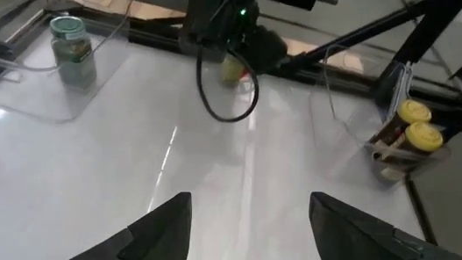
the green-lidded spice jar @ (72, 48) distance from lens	0.417 m
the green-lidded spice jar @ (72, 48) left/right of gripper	Left
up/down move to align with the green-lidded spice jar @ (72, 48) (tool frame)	Up 0.059 m
